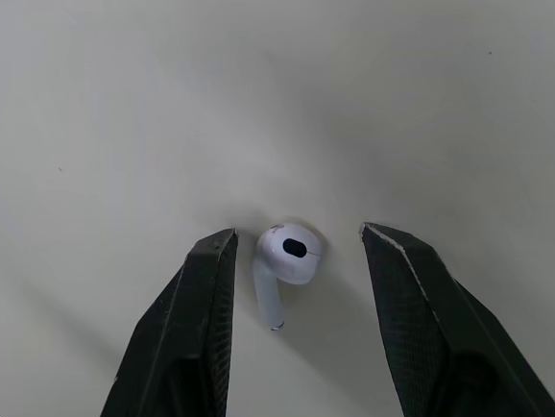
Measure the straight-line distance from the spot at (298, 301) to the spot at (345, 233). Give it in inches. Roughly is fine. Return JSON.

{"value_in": 1}

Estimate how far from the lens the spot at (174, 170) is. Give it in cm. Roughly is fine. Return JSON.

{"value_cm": 10}

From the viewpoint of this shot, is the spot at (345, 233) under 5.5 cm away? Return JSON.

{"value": false}

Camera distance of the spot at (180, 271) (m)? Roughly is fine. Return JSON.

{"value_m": 0.08}

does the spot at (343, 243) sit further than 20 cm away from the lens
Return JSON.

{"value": false}

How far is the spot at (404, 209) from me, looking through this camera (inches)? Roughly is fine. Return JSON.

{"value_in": 4}

